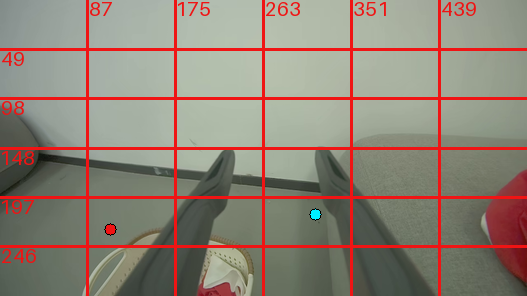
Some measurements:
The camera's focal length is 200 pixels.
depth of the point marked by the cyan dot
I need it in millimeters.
694 millimeters
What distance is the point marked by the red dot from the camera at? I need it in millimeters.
669 millimeters
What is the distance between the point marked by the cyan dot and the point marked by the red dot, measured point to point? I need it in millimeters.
684 millimeters
